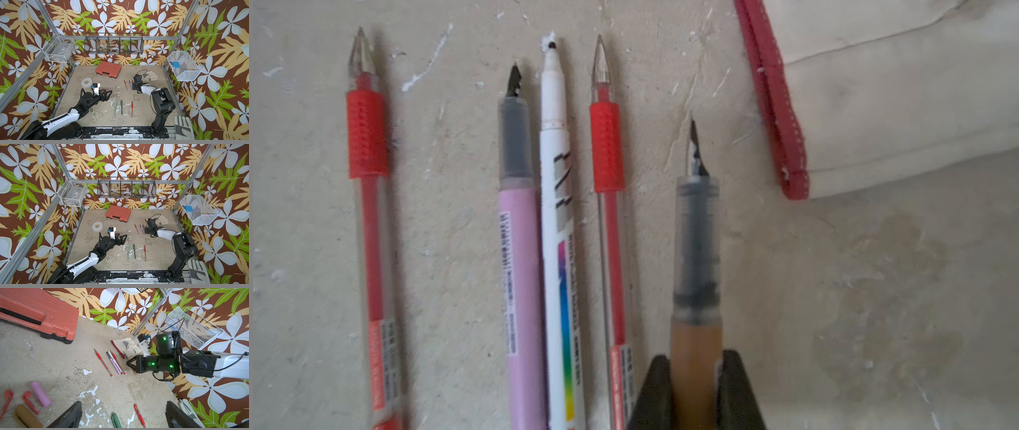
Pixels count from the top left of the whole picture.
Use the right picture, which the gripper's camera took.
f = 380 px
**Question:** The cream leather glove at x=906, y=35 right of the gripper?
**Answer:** Yes

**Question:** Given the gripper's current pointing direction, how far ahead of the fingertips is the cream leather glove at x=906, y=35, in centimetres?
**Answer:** 7.4 centimetres

